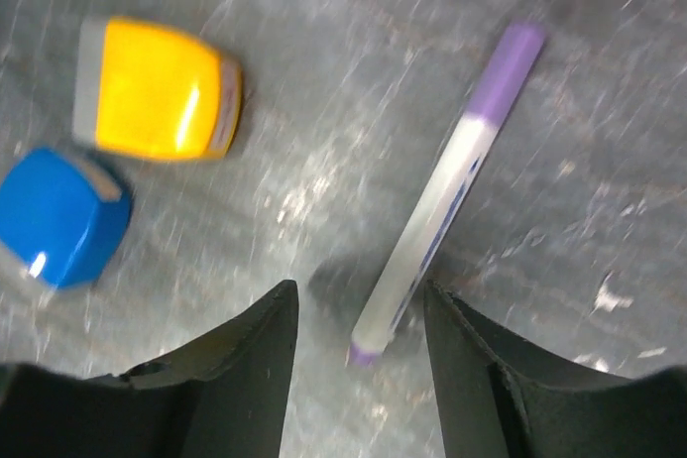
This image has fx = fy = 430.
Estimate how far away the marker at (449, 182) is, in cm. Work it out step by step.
True span ≈ 12.9 cm
Opposite edges: (358, 362), (531, 24)
Span in pixels = √((531 − 358)² + (362 − 24)²) = 380 px
Distance = focal length × true span / span in pixels = 430 × 12.9 / 380 = 14.6 cm
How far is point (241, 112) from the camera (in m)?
0.159
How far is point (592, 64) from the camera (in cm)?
13.3
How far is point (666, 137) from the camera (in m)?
0.132
